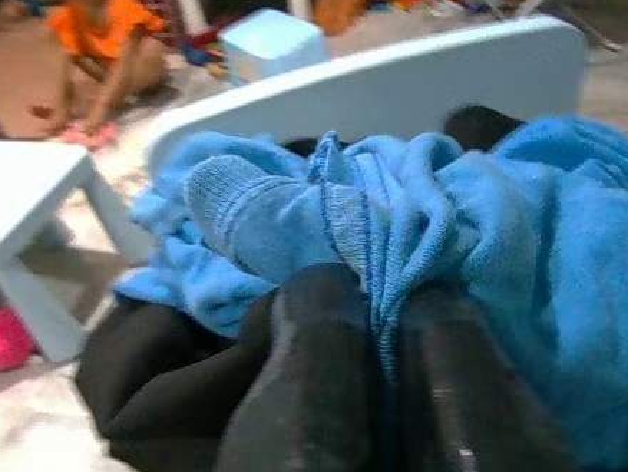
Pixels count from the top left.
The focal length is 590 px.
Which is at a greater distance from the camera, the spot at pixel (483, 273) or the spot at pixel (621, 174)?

spot at pixel (621, 174)

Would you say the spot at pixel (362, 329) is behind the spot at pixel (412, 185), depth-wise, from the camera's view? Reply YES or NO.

NO

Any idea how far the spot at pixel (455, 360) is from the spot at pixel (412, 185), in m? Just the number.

0.046

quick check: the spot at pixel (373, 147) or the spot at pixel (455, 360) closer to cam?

spot at pixel (455, 360)

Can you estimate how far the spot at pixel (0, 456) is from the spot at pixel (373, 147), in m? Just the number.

1.052

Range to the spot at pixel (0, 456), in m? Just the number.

0.956

